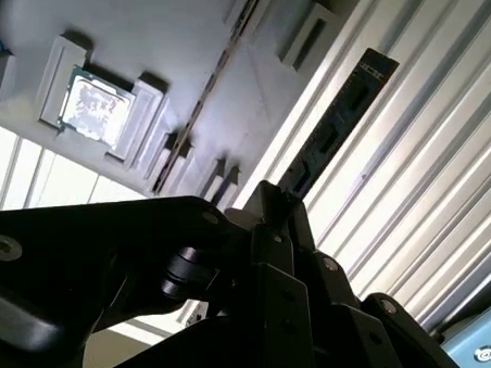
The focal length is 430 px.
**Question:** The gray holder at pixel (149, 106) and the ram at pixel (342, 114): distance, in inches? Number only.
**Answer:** 6.1

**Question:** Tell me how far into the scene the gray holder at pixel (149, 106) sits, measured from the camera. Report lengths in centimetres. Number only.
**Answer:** 25.7

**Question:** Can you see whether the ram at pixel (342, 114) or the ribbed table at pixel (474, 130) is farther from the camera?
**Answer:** ribbed table

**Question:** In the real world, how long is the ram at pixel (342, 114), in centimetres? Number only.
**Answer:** 5.2

